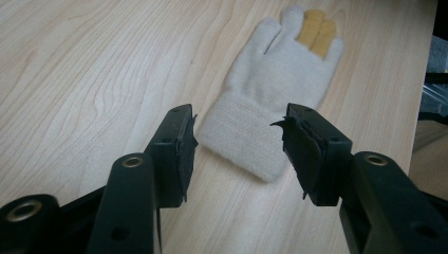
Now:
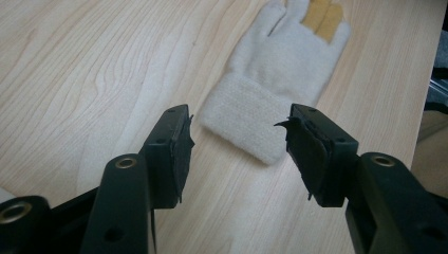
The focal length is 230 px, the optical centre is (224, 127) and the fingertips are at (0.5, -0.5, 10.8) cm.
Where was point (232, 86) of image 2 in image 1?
[230, 104]
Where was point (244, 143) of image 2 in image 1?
[243, 162]
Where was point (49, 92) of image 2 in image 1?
[48, 114]
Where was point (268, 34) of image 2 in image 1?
[265, 52]
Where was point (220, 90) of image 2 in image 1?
[218, 109]
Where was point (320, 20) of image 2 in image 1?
[314, 37]
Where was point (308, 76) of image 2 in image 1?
[304, 93]
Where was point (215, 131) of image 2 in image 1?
[214, 150]
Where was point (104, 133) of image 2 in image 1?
[104, 155]
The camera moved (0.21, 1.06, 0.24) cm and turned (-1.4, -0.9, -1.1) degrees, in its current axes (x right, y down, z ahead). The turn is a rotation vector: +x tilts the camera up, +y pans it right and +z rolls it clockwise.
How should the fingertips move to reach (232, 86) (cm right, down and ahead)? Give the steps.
Same point in image 1: (230, 104)
Lens distortion: small, but there's too little parallax to triangulate reliably
Depth ≈ 19.0 cm
Right of the camera = (x - centre x) · depth / focal length = (232 - 224) · 19.0 / 230 = 0.7 cm
Down from the camera = (y - centre y) · depth / focal length = (86 - 127) · 19.0 / 230 = -3.4 cm
From the fingertips = (right, down, depth) - fingertips = (0.7, -3.4, 19.0) - (0.5, -0.5, 10.8) = (0.2, -2.9, 8.2) cm
Between the fingers? no
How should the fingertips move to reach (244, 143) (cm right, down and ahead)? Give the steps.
Same point in image 1: (243, 162)
Lens distortion: small
Without the rotation = (243, 162) rotated by (1.4, 0.9, 1.1) degrees = (246, 157)
Disparity in y = 157 - 143 = 14 px
Pixels from centre = 157 - 127 = 30 px
Depth = (focal length · move down - pixels from centre · move ahead) / disparity = (230 · 1.06 - 30 · 0.24) / 14 = (243.8 - 7.2) / 14 = 236.6 / 14 = 16.9 cm
Right of the camera = (x - centre x) · depth / focal length = (244 - 224) · 16.9 / 230 = 1.5 cm
Down from the camera = (y - centre y) · depth / focal length = (143 - 127) · 16.9 / 230 = 1.2 cm
From the fingertips = (right, down, depth) - fingertips = (1.5, 1.2, 16.9) - (0.5, -0.5, 10.8) = (1.0, 1.7, 6.1) cm
Between the fingers? no
